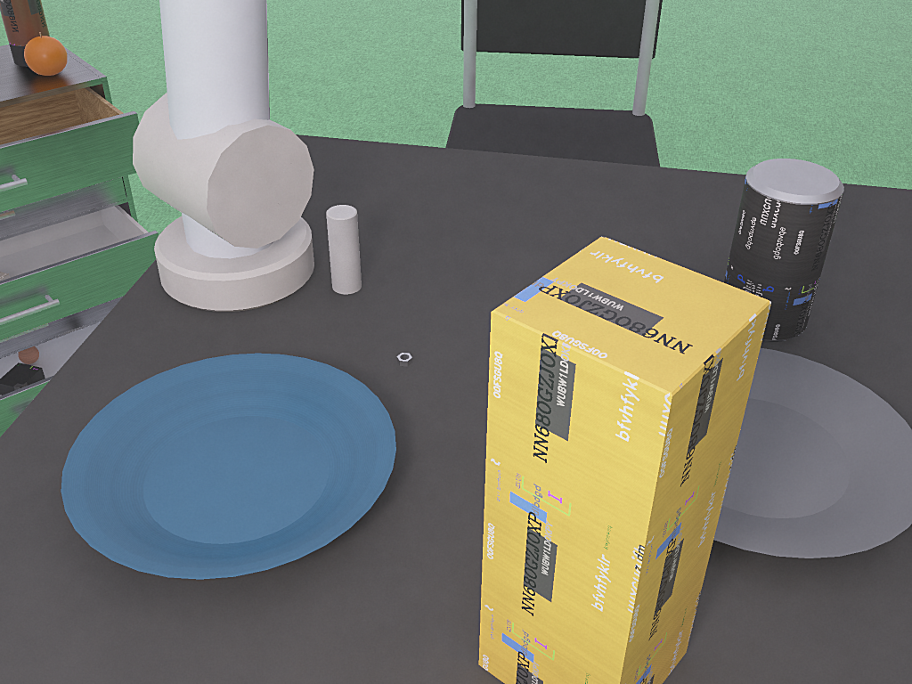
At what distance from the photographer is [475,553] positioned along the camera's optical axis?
540 mm

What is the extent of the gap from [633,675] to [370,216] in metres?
0.537

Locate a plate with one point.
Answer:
[228, 466]

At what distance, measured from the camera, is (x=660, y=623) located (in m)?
0.421

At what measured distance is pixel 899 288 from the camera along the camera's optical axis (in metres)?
0.771

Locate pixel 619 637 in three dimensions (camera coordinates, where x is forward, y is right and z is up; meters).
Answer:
(0.392, 0.068, -0.122)

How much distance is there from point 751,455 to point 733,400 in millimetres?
249

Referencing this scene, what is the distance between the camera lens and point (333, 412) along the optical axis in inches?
24.44

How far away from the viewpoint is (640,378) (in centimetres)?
31.9

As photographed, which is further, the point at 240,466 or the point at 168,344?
the point at 168,344

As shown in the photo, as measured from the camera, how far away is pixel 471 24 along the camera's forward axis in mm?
2023

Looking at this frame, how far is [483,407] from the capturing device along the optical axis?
64.5 centimetres

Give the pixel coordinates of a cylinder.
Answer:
[344,248]

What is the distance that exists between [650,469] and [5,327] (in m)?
1.659

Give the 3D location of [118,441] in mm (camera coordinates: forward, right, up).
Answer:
(593, -211, -62)

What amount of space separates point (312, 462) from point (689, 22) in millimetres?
3964

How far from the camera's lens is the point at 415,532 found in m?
0.553

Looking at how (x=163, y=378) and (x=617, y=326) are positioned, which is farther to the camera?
(x=163, y=378)

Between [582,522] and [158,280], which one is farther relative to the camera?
[158,280]
